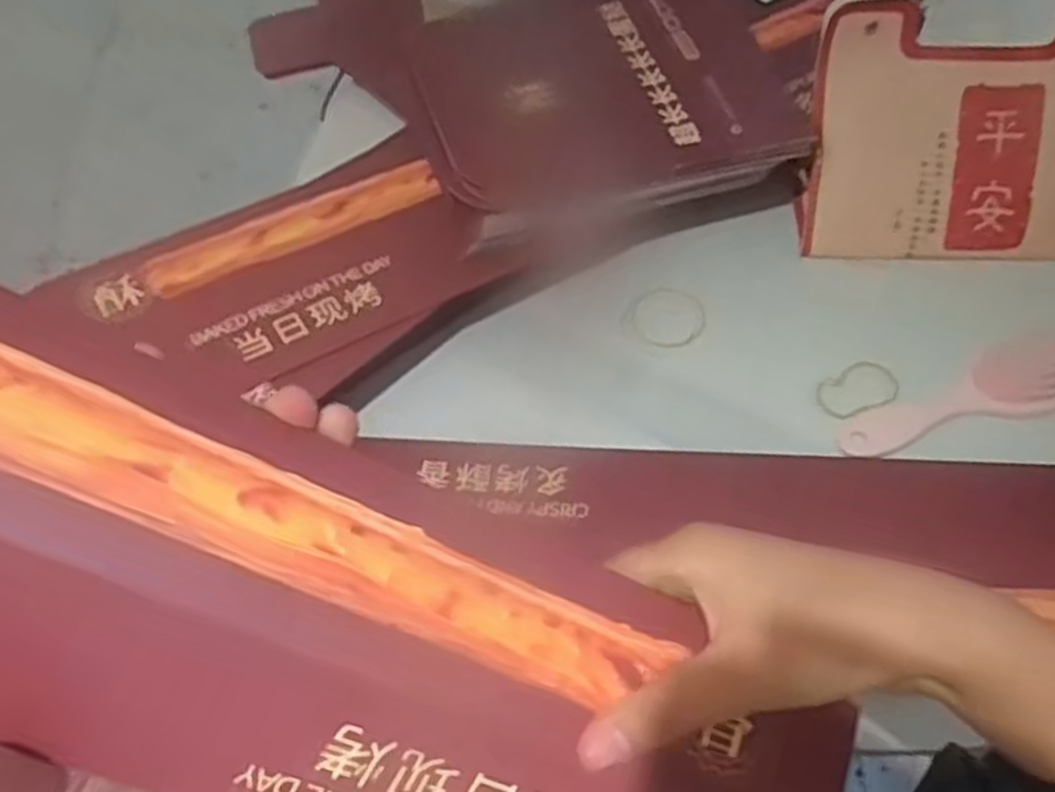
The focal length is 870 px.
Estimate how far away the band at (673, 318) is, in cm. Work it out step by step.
Edge pixels: (631, 318), (705, 318)
Actual size: about 4.5 cm
Size in pixels = 705 - 631 = 74 px
Depth = focal length * actual size / size in pixels = 870 * 4.5 / 74 = 52.9 cm
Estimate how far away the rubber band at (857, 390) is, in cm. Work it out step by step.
Edge pixels: (818, 404), (894, 376)
Actual size: about 4.7 cm
Size in pixels = sqrt((894 - 818)^2 + (404 - 376)^2) = 81 px
Depth = focal length * actual size / size in pixels = 870 * 4.7 / 81 = 50.5 cm
